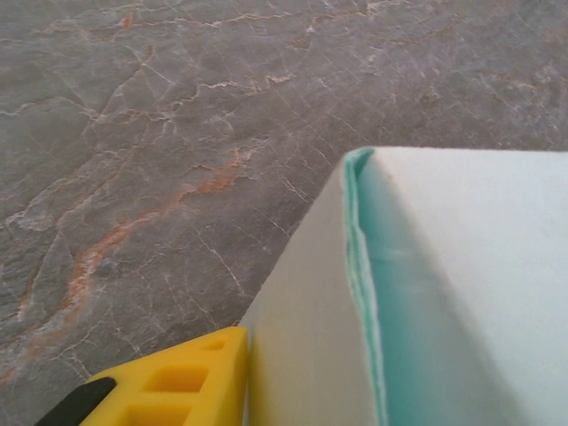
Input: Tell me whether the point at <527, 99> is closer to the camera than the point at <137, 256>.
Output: No
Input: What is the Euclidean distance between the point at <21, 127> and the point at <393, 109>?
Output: Roughly 0.173 m in a straight line.
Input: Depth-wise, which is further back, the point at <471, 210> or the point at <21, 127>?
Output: The point at <21, 127> is the farther one.
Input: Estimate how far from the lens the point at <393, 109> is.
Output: I'd say 0.191 m.
